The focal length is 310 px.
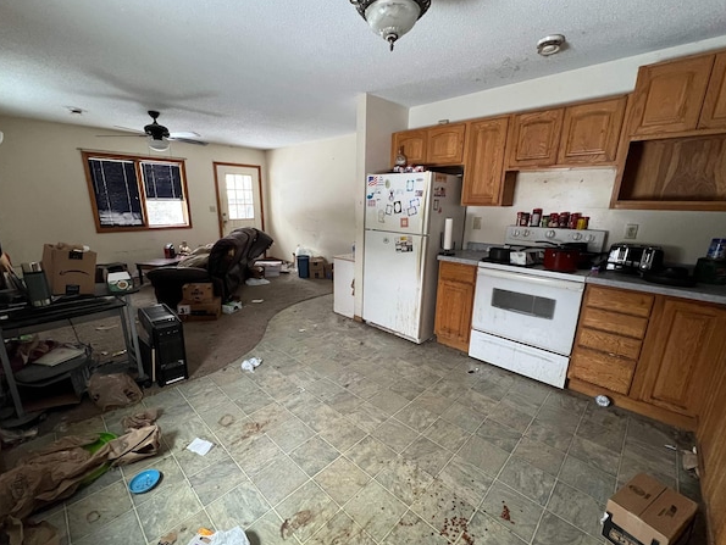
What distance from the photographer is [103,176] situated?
487 cm

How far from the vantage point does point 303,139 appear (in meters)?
5.60

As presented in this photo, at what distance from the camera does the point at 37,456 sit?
1545mm

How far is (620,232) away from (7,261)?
4.46 meters

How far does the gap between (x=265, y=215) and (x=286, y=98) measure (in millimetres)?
4094

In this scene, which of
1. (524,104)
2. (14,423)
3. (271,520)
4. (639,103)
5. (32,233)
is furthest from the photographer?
(32,233)

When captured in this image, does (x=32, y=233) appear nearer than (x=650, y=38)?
No

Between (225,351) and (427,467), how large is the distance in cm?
209

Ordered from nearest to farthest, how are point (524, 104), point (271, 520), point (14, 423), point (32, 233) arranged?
point (271, 520)
point (14, 423)
point (524, 104)
point (32, 233)

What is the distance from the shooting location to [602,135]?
2313 mm

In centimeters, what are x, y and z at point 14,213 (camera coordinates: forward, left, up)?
(412, 480, 80)

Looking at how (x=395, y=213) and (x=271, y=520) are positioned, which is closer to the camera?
(x=271, y=520)

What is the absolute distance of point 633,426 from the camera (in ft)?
6.87

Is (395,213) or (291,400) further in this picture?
(395,213)

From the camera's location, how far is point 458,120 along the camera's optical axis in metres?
3.23

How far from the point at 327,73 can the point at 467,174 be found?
5.06ft

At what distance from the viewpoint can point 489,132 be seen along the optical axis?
9.24 feet

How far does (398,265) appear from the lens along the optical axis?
321 centimetres

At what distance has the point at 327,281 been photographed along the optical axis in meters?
5.61

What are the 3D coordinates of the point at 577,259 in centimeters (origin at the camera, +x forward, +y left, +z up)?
(238, -161, 10)

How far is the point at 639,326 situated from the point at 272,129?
4937mm

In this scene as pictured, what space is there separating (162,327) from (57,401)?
763 millimetres

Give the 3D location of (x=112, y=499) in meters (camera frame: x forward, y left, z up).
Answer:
(1.44, 1.22, -1.10)
